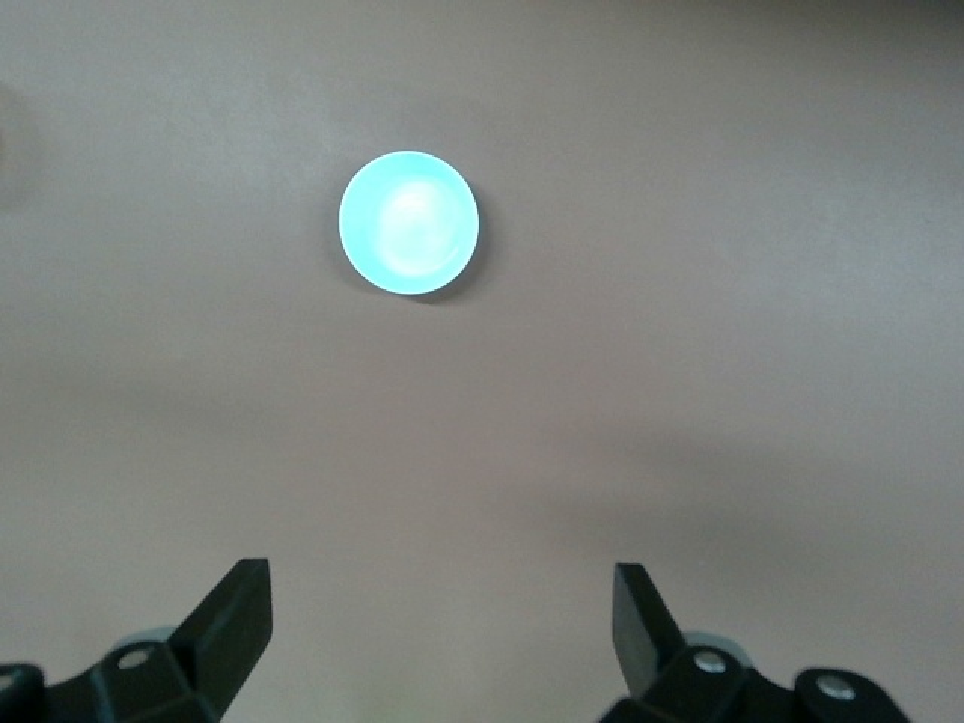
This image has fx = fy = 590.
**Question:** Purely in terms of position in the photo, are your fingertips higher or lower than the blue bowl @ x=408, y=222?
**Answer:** lower

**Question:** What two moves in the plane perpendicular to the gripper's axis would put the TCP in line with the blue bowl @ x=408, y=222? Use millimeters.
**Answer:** 55 to the left / 145 up

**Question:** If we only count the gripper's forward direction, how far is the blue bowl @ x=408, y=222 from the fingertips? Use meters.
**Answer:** 0.386

